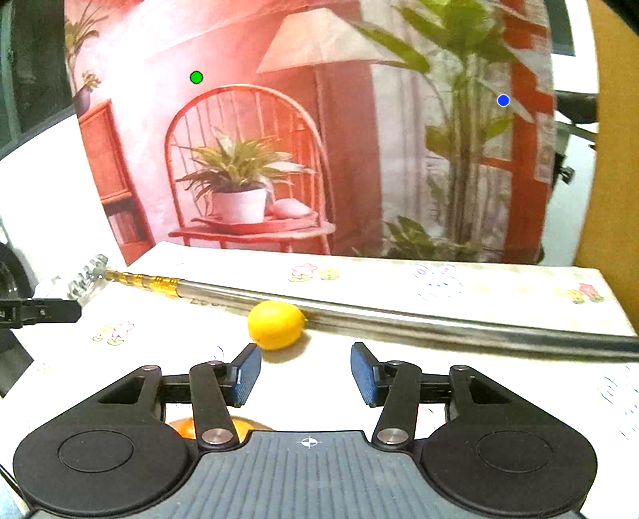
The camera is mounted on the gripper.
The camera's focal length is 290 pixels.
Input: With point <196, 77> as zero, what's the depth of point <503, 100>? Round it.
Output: -12 cm
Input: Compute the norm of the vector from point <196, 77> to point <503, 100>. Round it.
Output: 70 cm
